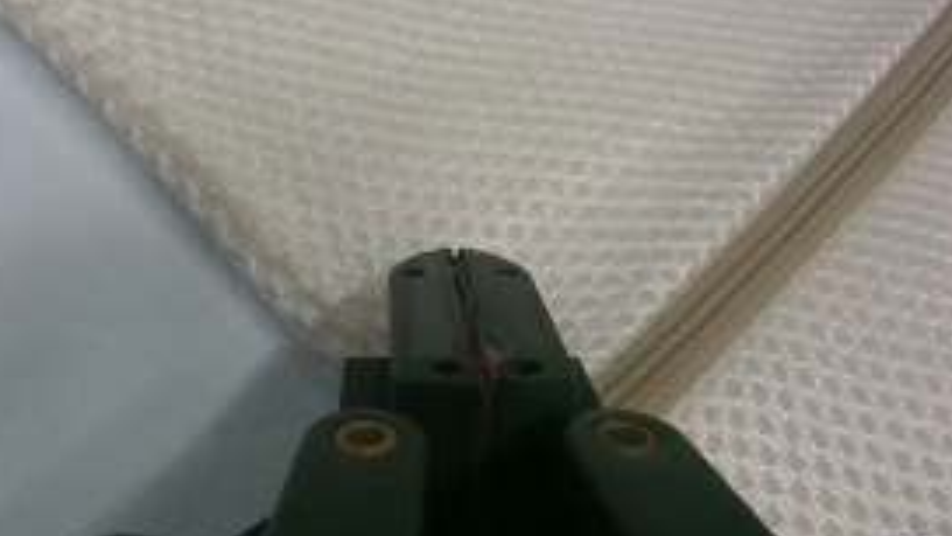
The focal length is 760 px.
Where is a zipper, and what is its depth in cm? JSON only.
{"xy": [656, 369], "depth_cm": 10.2}
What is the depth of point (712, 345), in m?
0.12
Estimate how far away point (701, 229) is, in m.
0.12
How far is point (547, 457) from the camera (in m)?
0.07
